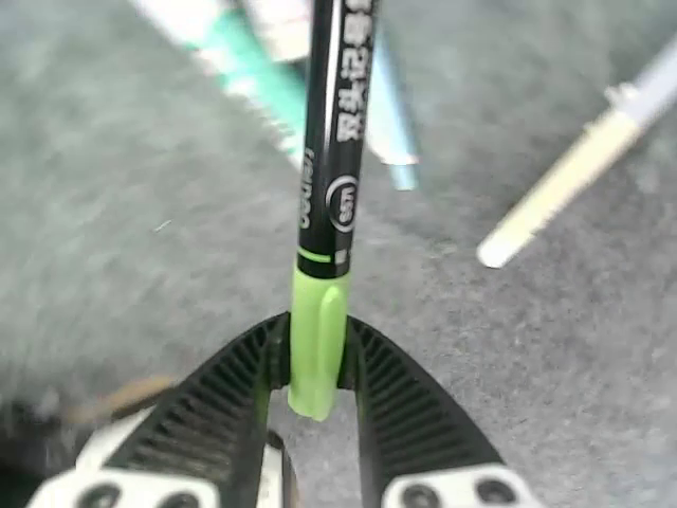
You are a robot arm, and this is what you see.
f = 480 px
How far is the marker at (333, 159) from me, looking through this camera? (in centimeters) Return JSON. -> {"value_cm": 9.7}
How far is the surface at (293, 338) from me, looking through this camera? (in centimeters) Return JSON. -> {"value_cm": 12.1}
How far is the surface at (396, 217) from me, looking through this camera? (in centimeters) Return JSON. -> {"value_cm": 20.2}
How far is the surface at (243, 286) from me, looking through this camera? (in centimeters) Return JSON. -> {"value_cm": 21.5}
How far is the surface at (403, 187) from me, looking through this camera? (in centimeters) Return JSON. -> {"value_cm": 19.7}
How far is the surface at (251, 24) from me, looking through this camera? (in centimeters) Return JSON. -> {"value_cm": 16.4}
